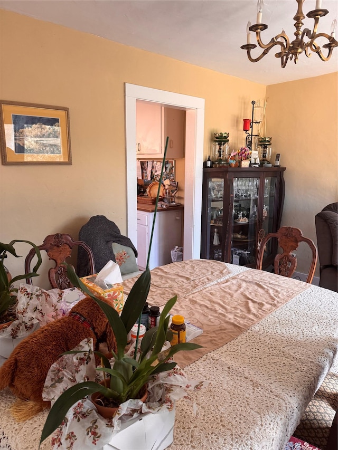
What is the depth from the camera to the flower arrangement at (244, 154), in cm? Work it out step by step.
Edges: (242, 147), (242, 160)
Real size across the view ≈ 15.0 cm
Size in pixels = 160 − 147 = 13 px
Focal length ≈ 300 px
Distance = focal length × real size ÷ size in pixels = 300 × 15.0 ÷ 13 = 346.2 cm
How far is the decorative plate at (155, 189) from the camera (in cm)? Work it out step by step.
Edges: (146, 190), (164, 190)
Real size across the view ≈ 23.9 cm
Size in pixels = 164 − 146 = 18 px
Distance = focal length × real size ÷ size in pixels = 300 × 23.9 ÷ 18 = 398.3 cm
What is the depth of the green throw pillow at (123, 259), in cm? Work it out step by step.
Edges: (114, 242), (123, 276)
Real size across the view ≈ 27.3 cm
Size in pixels = √((123 − 114)² + (276 − 242)²) = 35 px
Distance = focal length × real size ÷ size in pixels = 300 × 27.3 ÷ 35 = 234.0 cm
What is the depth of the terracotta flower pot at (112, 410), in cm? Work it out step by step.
Edges: (96, 410), (147, 385)
Real size across the view ≈ 11.3 cm
Size in pixels = √((147 − 96)² + (410 − 385)²) = 57 px
Distance = focal length × real size ÷ size in pixels = 300 × 11.3 ÷ 57 = 59.5 cm
